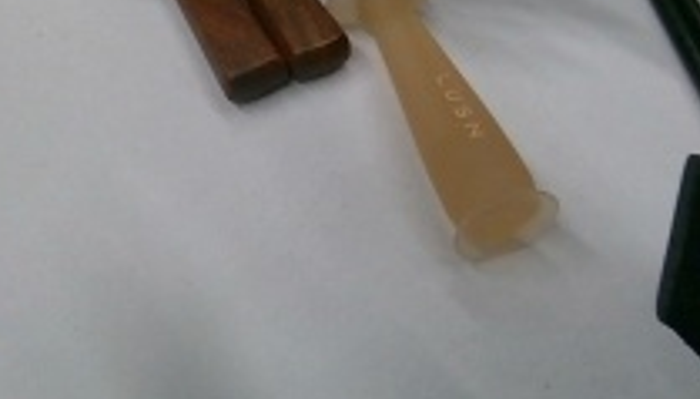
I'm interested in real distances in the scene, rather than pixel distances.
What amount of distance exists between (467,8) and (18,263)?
129mm

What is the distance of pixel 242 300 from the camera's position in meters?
0.149

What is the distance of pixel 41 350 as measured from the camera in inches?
5.61

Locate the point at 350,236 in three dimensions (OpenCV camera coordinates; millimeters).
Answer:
(-1, 7, 156)

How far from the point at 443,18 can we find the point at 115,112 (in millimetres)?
89

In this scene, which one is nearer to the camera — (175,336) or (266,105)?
(175,336)

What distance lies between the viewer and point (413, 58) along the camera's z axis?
16.8cm

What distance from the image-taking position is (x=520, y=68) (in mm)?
182

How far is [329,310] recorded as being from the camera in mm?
147

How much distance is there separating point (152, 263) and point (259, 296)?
0.081 feet

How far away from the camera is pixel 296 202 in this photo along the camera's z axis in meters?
0.161

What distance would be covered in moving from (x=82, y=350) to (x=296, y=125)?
0.070 m

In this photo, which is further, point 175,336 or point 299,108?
point 299,108

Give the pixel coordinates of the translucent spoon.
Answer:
(443, 112)

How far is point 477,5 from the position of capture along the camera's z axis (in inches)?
7.66

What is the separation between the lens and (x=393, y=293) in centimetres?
14.9

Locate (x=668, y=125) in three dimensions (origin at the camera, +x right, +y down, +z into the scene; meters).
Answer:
(0.070, -0.017, 0.171)
